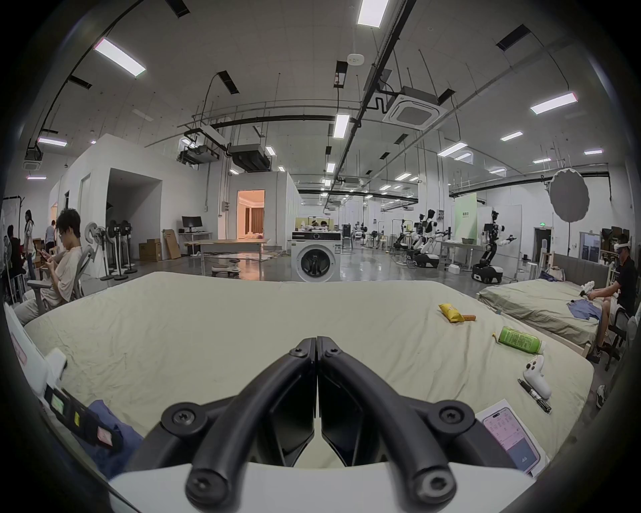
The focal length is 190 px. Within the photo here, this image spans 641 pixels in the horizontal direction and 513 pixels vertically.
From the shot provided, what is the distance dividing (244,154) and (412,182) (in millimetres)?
7305

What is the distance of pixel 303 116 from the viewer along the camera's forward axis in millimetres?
3888

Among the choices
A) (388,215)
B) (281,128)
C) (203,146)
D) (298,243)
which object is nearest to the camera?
(298,243)

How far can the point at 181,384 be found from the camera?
26.5 cm

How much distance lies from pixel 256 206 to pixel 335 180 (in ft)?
11.835

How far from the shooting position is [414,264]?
16.526ft

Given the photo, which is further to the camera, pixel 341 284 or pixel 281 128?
pixel 281 128

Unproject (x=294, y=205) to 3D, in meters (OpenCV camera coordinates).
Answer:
(-1.149, -2.258, 8.130)

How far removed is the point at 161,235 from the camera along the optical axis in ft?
13.610

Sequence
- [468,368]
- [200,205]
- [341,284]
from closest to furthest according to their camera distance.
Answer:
1. [468,368]
2. [341,284]
3. [200,205]

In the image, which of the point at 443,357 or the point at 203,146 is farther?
the point at 203,146

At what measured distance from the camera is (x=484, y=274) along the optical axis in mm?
2913

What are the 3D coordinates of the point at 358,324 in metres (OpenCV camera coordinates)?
(0.125, 0.223, 0.596)

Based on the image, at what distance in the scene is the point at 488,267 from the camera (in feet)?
9.498

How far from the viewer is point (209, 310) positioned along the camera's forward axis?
62.7cm

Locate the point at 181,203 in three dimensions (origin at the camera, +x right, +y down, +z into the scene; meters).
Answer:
(-4.535, -1.739, 4.935)

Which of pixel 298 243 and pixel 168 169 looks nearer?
pixel 298 243

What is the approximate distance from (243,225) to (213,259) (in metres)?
2.649

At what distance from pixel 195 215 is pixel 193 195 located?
0.747 meters

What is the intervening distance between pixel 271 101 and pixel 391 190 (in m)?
6.481

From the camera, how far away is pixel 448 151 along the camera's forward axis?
13.608 ft

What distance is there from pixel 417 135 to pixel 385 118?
4.692m

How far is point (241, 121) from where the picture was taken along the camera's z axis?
12.440ft
